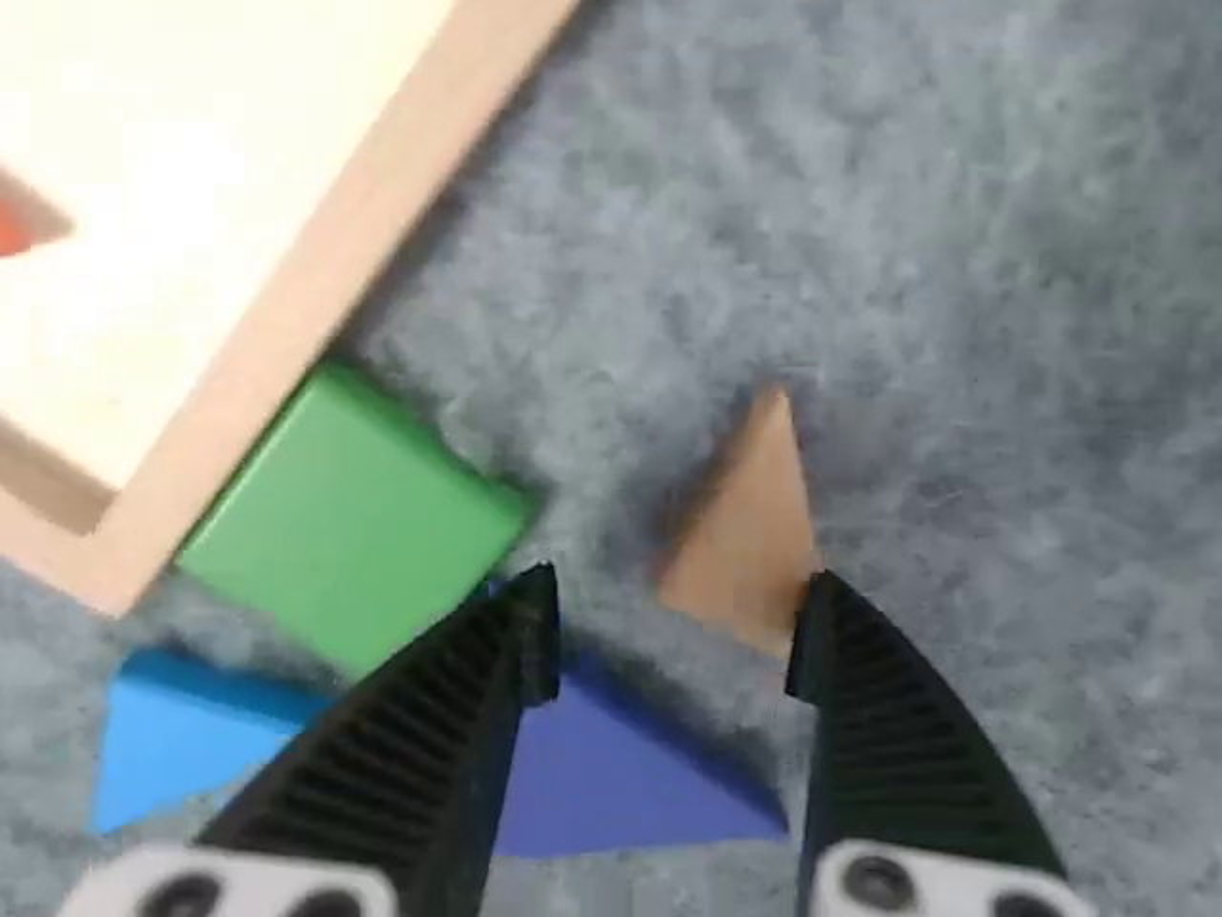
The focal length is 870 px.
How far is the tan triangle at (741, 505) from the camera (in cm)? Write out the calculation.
Real span ~ 1.7 cm
Edges: (701, 486), (813, 539)
Span in the image = sqrt((813 - 701)**2 + (539 - 486)**2) = 124 px
Depth = focal length * real span / span in the image = 870 * 1.7 / 124 = 11.9 cm
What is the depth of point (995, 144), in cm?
10.7
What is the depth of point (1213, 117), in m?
0.106
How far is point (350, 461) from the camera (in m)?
0.114
